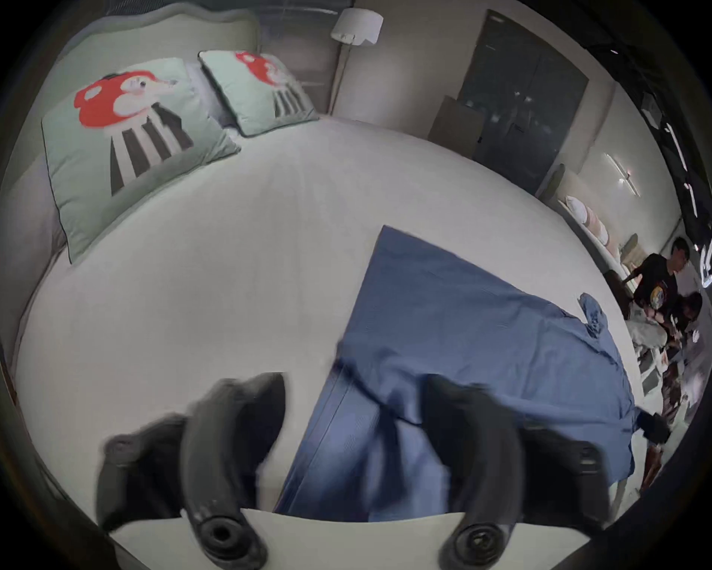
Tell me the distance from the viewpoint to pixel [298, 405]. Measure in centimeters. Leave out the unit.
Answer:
12.8
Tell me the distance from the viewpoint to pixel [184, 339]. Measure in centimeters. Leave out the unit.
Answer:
13.4
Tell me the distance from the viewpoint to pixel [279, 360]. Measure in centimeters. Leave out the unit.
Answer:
14.6
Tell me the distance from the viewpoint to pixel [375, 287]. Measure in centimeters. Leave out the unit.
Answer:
20.4
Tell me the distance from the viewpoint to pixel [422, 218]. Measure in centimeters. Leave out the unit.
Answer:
30.9
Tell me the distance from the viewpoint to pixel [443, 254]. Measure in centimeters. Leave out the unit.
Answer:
25.7
